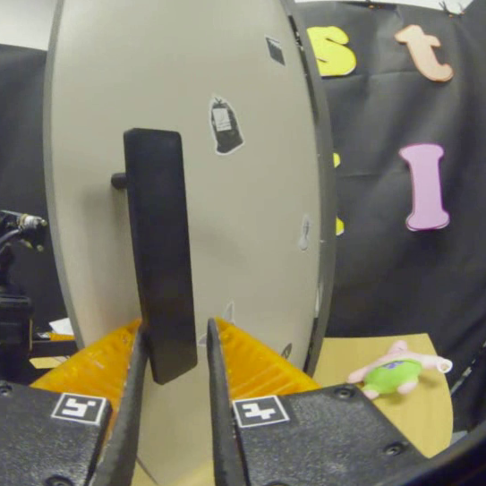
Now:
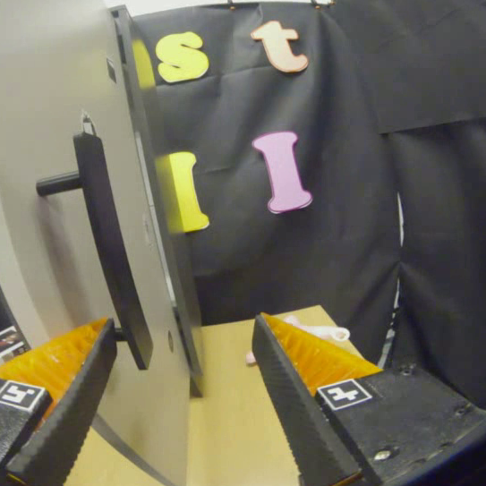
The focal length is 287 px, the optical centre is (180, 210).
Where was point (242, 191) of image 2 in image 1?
[382, 202]
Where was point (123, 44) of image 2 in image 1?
[295, 24]
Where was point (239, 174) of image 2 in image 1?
[382, 183]
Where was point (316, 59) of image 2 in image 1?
[460, 71]
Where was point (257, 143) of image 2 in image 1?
[404, 153]
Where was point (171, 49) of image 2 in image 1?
[316, 42]
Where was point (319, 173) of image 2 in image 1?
[459, 193]
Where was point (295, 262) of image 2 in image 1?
[418, 286]
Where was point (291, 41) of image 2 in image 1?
[434, 48]
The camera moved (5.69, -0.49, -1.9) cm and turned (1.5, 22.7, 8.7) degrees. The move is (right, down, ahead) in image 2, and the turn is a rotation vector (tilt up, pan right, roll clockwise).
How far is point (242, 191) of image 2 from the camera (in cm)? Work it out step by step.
In image 1: (382, 202)
Lens distortion: too large to triangulate
Estimated depth ≈ 62.8 cm
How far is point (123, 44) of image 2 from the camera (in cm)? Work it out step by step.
In image 1: (295, 24)
Lens distortion: too large to triangulate
Estimated depth ≈ 28.0 cm
